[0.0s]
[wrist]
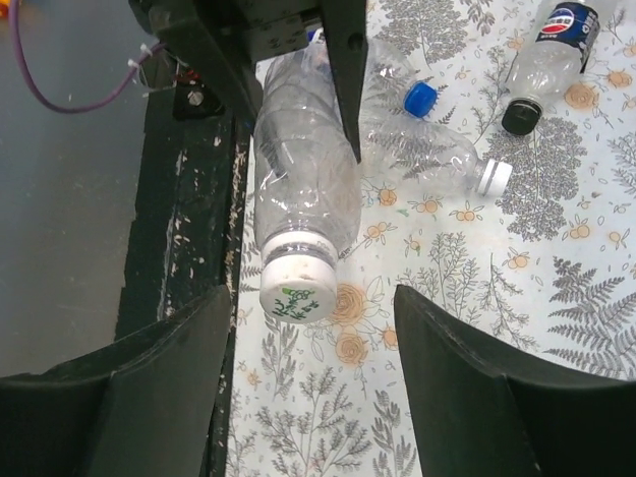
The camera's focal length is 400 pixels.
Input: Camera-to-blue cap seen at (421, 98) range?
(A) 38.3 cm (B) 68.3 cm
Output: A
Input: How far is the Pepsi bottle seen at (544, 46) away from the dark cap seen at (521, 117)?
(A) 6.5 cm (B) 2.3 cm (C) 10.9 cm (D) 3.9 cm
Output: A
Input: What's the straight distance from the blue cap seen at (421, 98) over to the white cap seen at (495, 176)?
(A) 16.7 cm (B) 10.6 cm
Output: B
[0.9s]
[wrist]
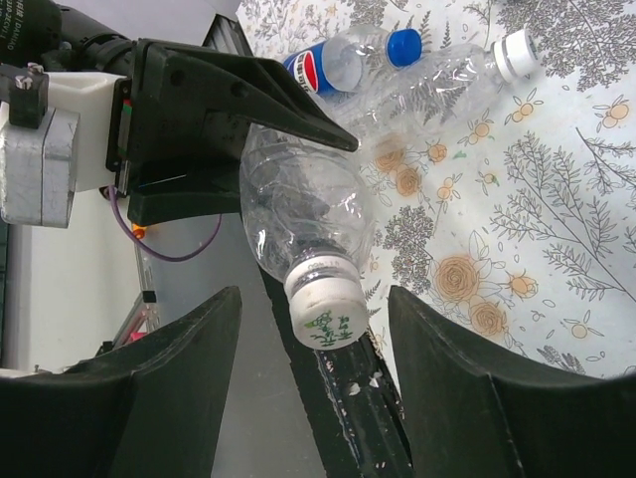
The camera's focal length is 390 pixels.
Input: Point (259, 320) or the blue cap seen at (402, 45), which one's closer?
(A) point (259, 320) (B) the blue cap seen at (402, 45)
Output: B
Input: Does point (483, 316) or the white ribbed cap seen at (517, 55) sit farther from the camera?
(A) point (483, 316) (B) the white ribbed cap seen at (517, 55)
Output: A
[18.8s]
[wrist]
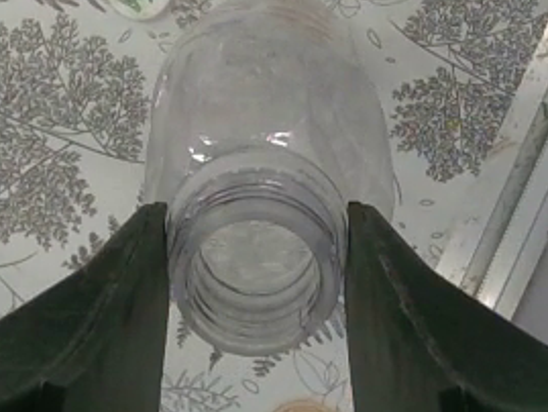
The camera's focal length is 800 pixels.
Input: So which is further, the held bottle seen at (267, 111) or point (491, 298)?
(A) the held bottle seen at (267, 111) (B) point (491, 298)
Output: B
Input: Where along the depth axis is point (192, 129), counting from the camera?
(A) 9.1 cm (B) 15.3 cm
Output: B
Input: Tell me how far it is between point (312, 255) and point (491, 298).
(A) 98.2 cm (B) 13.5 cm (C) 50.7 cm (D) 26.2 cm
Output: D
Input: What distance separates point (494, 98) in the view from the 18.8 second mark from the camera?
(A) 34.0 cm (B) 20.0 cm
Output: A
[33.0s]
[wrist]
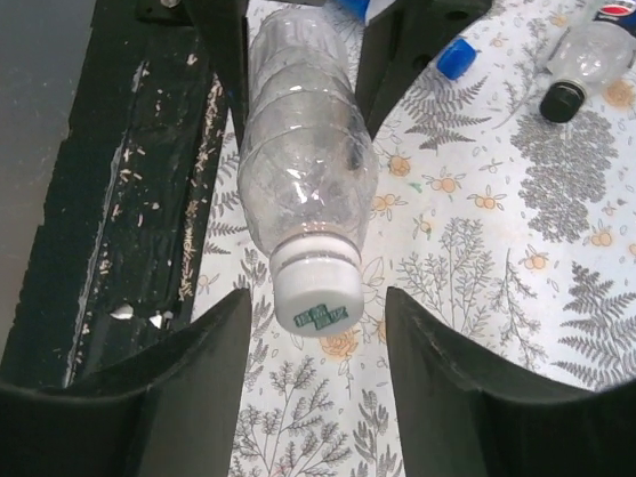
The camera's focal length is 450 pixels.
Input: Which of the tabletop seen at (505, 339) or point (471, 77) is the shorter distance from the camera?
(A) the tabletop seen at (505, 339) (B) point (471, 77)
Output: A
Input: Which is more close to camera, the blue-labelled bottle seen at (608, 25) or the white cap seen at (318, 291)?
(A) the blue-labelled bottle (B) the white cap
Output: B
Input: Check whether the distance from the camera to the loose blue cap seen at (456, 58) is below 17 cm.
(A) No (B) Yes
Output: A
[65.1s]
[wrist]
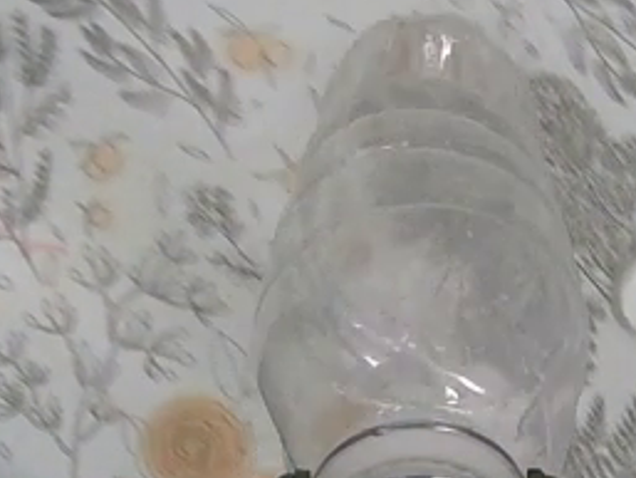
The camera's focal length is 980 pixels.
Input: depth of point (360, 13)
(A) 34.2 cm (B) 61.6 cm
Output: A
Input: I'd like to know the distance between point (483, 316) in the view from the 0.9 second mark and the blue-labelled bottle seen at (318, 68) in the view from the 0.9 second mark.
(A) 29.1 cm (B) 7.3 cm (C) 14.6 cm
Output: A
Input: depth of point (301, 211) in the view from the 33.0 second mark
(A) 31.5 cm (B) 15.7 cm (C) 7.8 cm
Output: B
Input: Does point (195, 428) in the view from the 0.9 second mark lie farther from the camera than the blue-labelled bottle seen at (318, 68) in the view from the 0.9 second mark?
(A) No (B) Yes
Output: A
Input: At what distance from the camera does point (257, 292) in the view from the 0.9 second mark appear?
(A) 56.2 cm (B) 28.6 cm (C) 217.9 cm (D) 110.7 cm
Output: A
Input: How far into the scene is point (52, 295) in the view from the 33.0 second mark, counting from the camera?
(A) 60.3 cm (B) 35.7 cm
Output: B
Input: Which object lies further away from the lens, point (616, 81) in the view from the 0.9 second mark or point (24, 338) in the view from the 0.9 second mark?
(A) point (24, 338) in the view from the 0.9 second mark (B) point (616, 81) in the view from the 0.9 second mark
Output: A
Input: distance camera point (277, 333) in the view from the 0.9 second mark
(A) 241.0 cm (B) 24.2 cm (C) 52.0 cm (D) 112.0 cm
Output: C
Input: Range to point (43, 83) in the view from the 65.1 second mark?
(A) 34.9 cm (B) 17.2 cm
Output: A
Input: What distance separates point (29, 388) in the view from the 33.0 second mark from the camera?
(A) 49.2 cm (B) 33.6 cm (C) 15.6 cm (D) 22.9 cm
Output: B
